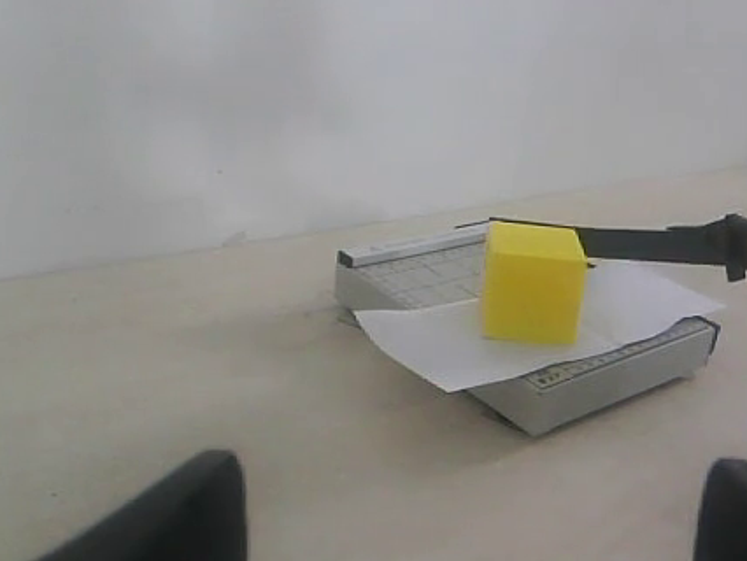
I need to line up with the cube. How far sideways?
[1] right: 4.2 centimetres
[2] left: 4.2 centimetres
Answer: [1] right: 4.2 centimetres
Does the TCP fall short of the cube after 20 centimetres along its heading?
[1] Yes
[2] No
Answer: [1] Yes
